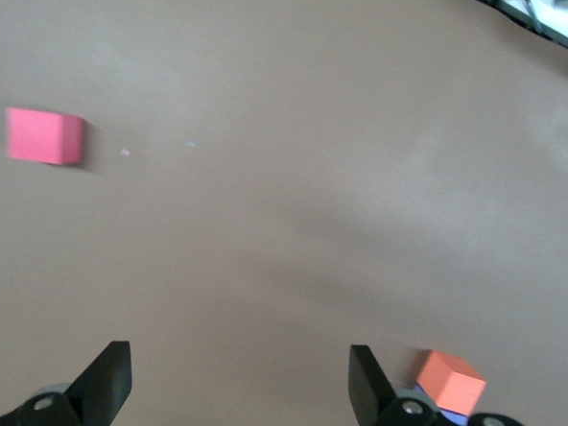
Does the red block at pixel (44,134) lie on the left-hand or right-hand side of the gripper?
Confirmed: left.
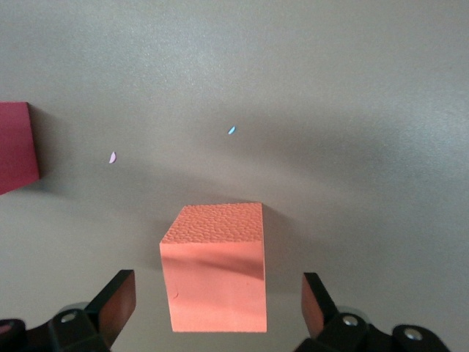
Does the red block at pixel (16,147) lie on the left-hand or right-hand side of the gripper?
Confirmed: left.
